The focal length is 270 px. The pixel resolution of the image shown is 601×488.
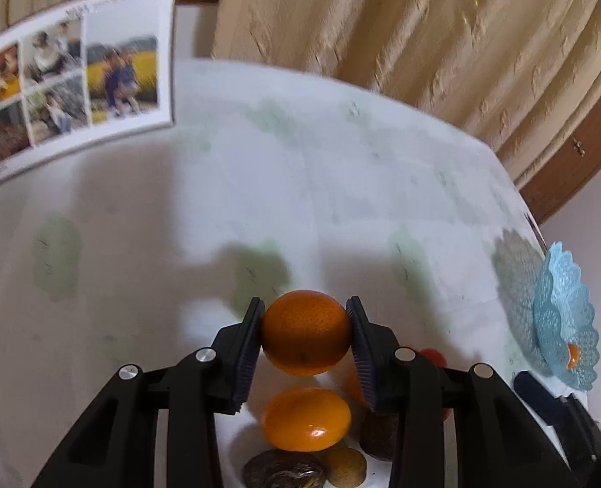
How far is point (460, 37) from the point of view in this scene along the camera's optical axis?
0.363 m

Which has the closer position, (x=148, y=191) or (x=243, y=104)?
(x=148, y=191)

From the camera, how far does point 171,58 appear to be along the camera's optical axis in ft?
0.565

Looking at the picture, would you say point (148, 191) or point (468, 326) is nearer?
point (148, 191)

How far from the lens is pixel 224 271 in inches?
6.44

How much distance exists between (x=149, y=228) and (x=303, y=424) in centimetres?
15.1

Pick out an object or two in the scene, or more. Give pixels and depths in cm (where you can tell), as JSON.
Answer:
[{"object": "dark brown fruit", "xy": [284, 479]}, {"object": "small tan fruit", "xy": [346, 467]}, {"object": "red fruit", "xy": [434, 356]}, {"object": "photo booklet", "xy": [64, 93]}, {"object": "smooth orange fruit", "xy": [307, 418], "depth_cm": 10.4}, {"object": "basket", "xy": [563, 309]}]

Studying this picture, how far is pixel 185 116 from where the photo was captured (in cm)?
22.5

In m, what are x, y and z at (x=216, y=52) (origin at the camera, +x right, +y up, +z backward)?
(-0.163, 0.362, -0.394)

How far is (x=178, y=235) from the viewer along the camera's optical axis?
166 mm

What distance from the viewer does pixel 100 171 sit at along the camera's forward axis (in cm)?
16.9

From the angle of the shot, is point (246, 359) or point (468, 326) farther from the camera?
point (468, 326)

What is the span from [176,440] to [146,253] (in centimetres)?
13.5

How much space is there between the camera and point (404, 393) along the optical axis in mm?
63

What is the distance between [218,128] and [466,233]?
0.282 m

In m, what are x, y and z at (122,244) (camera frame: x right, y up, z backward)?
(-0.119, -0.001, -0.149)

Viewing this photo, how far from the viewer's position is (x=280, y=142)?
0.240 metres

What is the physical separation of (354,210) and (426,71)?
512 millimetres
